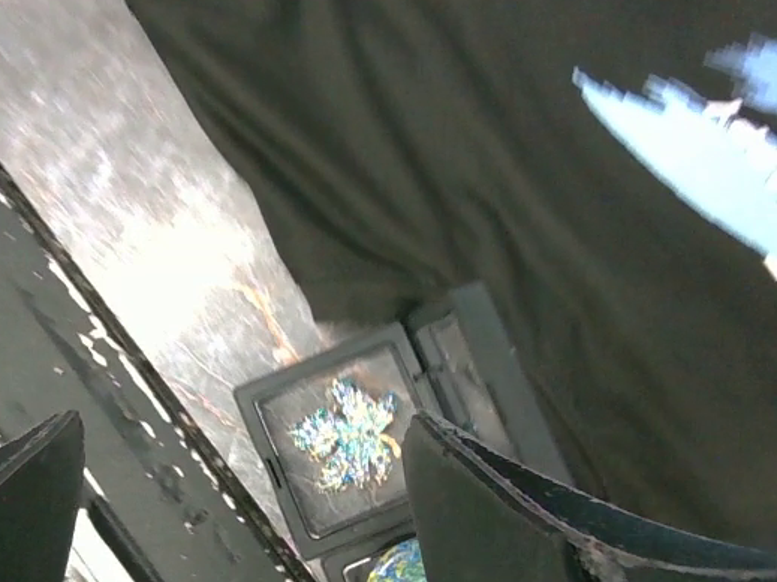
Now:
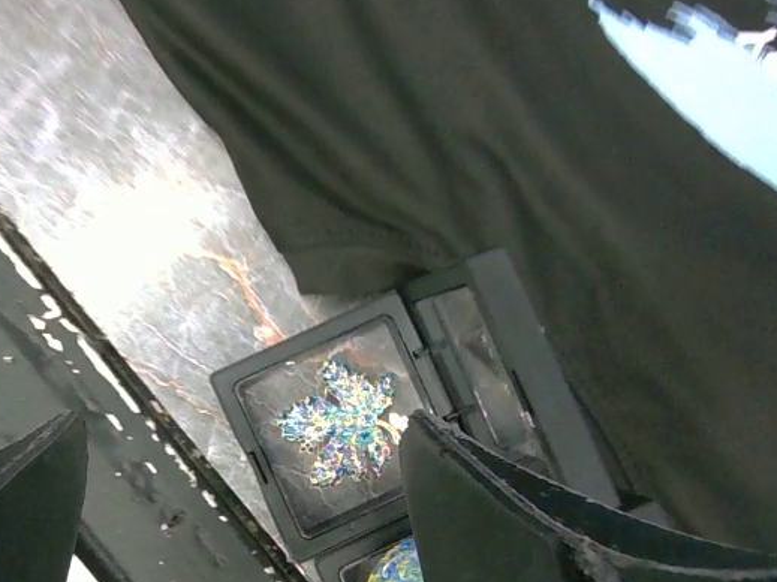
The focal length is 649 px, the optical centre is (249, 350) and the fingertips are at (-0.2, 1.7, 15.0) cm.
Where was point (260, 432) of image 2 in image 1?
[275, 442]
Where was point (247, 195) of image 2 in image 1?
[271, 235]
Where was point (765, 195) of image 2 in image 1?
[733, 246]
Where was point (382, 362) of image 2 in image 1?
[386, 384]
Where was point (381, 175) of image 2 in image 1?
[386, 220]
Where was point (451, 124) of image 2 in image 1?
[448, 177]
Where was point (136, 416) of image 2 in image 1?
[167, 425]
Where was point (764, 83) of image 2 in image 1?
[730, 147]
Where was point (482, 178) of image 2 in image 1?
[476, 225]
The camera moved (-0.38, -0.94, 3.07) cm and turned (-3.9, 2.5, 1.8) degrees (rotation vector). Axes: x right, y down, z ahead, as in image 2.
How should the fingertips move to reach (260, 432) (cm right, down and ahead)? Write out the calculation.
Same point in image 1: (275, 442)
Lens distortion: small
Corrected for the turn = (275, 442) rotated by (3.9, -2.5, -1.8) degrees = (249, 397)
Disparity in y = 397 − 432 = -35 px
Pixels from centre = 397 − 350 = 47 px
Depth = (focal length × move down − pixels from centre × move ahead) ÷ disparity = (649 × (-0.94) − 47 × 3.07) ÷ (-35) = (-610.06 − 144.29) ÷ (-35) = -754.35 ÷ (-35) = 21.6 cm
Right of the camera = (x − centre x) × depth ÷ focal length = (260 − 249) × 21.6 ÷ 649 = 0.4 cm
Down from the camera = (y − centre y) × depth ÷ focal length = (432 − 350) × 21.6 ÷ 649 = 2.7 cm
Offset = (right, down, depth) − fingertips = (0.4, 2.7, 21.6) − (-0.2, 1.7, 15.0) = (0.6, 1.0, 6.6) cm
Is that point where the fingertips would close? no
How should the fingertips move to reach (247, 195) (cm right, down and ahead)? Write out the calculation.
Same point in image 1: (271, 235)
Lens distortion: small
Corrected for the turn = (271, 235) rotated by (3.9, -2.5, -1.8) degrees = (238, 189)
Disparity in x = 238 − 247 = -9 px, too small to triangulate
Depth ≈ 21.3 cm
Right of the camera = (x − centre x) × depth ÷ focal length = (247 − 249) × 21.3 ÷ 649 = -0.1 cm
Down from the camera = (y − centre y) × depth ÷ focal length = (195 − 350) × 21.3 ÷ 649 = -5.1 cm
Offset = (right, down, depth) − fingertips = (-0.1, -5.1, 21.3) − (-0.2, 1.7, 15.0) = (0.1, -6.8, 6.3) cm
Is that point where the fingertips would close? no
